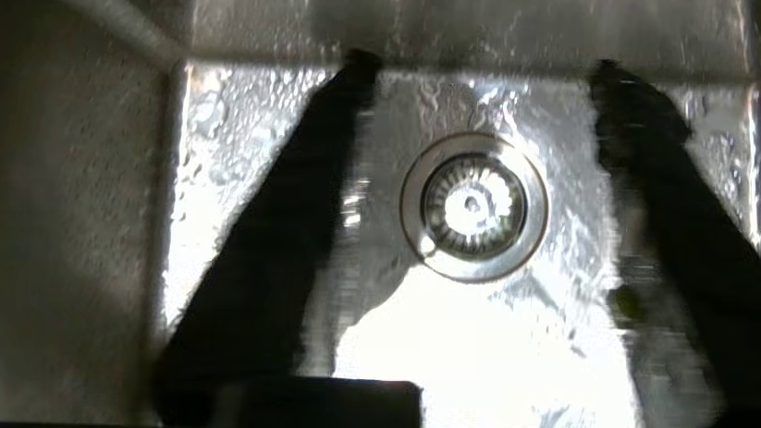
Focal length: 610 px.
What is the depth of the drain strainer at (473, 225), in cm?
46.8
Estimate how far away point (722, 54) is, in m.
0.414
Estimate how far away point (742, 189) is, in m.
0.477
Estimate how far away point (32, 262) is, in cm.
31.4
